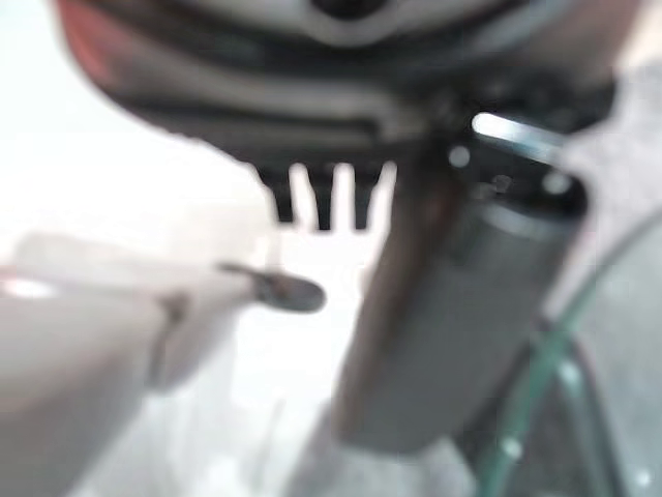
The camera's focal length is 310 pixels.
Input: I need to know: is pixel (270, 105) over 30mm from the camera? Answer yes or no.
Output: yes
Input: Camera-to-pixel (374, 361) range?
Output: roughly 78mm
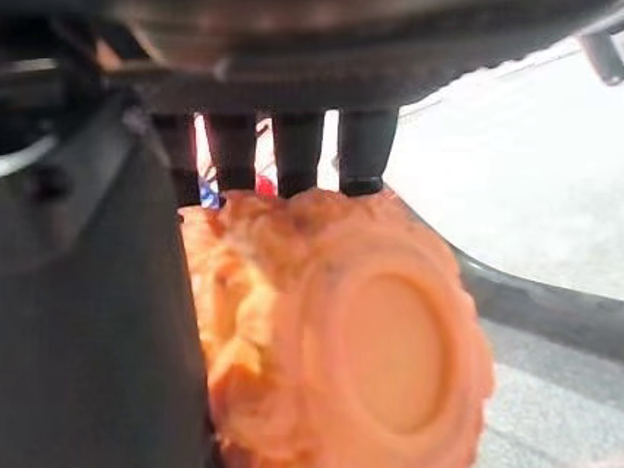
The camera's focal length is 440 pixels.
Input: I need to know: is pixel (146, 50) over 80mm from the camera? Answer yes or no.
Output: no
Input: Camera-to-pixel (485, 383) range?
Output: roughly 103mm
